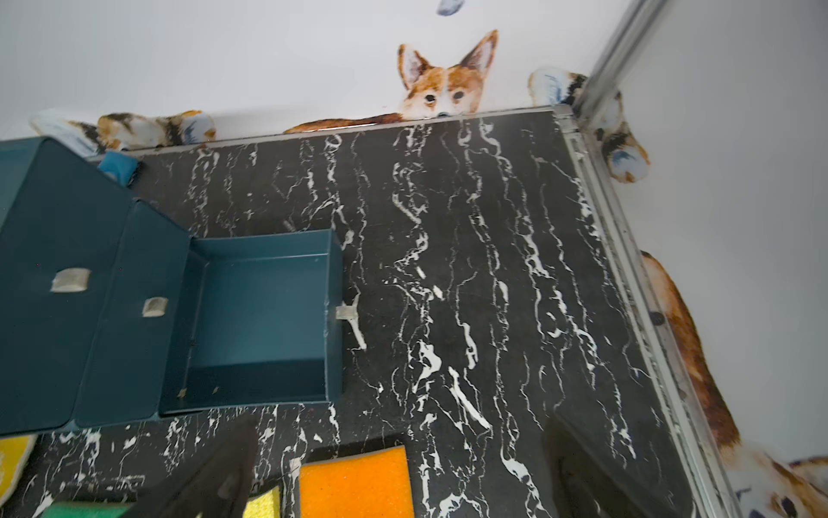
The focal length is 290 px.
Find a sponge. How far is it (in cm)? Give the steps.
Pixel: (360, 486)
Edges: (299, 492), (409, 481)
Apparent size = √((409 − 299)² + (492 − 481)²) = 111 px
Actual size ≈ 11.5 cm
Distance = focal length × actual size / apparent size = 290 × 11.5 / 111 = 30.0 cm
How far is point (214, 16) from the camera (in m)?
0.368
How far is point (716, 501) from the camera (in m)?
0.317
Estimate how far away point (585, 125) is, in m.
0.509
